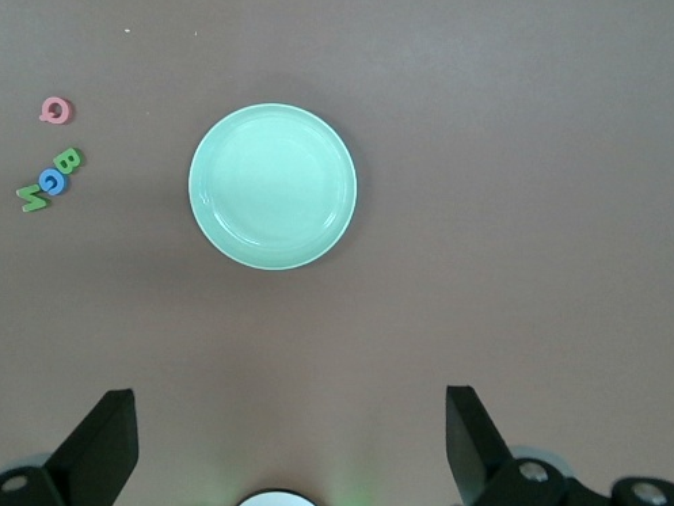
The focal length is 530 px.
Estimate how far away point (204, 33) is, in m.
0.61
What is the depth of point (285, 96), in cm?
62.6
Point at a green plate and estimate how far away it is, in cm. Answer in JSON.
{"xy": [273, 172], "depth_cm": 63.8}
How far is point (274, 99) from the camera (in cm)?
62.6
